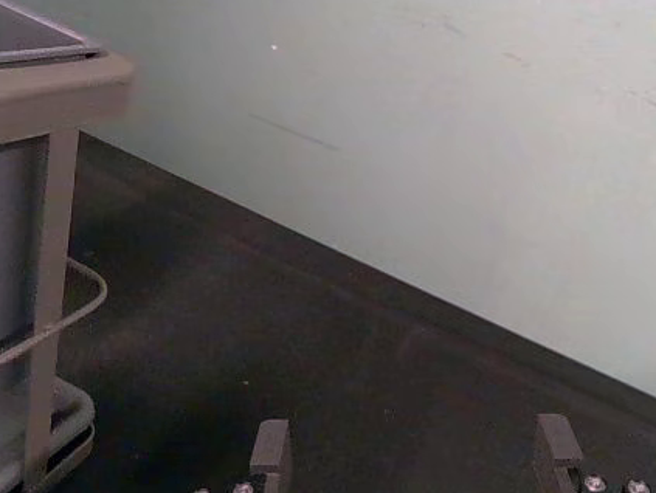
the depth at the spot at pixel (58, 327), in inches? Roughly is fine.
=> 8 inches
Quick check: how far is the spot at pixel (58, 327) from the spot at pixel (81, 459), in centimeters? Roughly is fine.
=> 10 centimeters
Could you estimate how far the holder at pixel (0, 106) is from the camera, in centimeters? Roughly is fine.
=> 14 centimeters
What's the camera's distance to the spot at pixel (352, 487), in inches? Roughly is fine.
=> 12 inches
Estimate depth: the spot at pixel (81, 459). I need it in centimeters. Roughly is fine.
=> 27 centimeters
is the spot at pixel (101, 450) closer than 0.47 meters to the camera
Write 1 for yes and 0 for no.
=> 1
